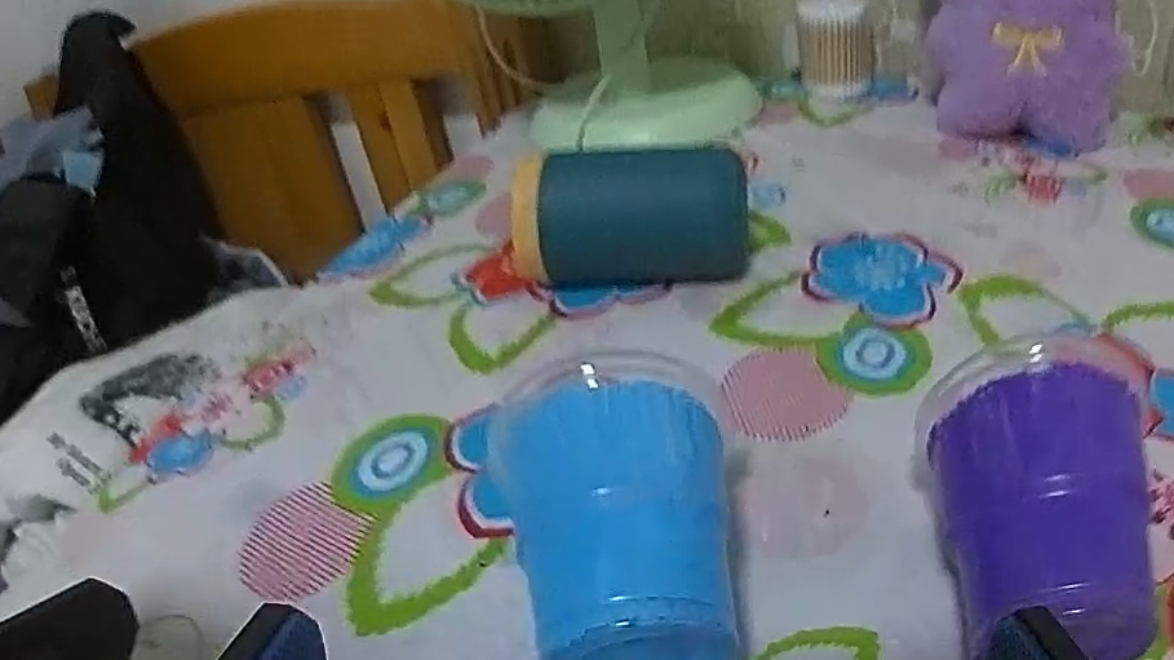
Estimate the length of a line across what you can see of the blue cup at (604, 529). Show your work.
Actual size ≈ 6.0 cm
Opposite edges: (515, 545), (729, 508)
Apparent size = √((729 - 515)² + (545 - 508)²) = 217 px
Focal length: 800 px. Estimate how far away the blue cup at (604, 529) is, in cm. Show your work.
Distance from the camera = focal length × actual size / apparent size = 800 × 6.0 / 217 = 22.1 cm
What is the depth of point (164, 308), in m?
0.843
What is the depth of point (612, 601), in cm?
19.3
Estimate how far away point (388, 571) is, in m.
0.270
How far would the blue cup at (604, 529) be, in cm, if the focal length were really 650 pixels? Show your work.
Distance from the camera = focal length × actual size / apparent size = 650 × 6.0 / 217 = 18.0 cm
